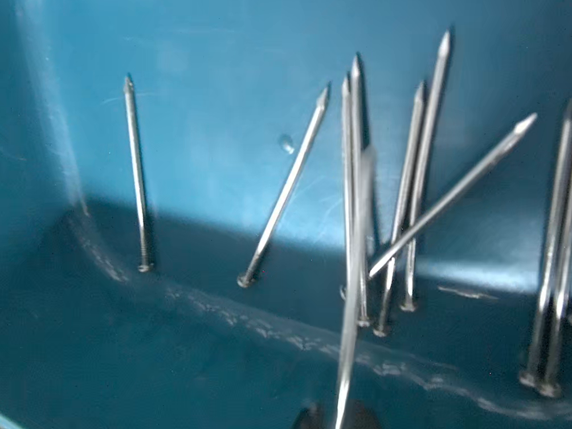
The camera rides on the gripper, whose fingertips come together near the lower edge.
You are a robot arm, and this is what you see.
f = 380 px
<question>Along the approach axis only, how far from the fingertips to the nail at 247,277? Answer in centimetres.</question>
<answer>5.3 centimetres</answer>
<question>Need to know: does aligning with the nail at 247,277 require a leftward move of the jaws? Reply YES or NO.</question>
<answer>YES</answer>
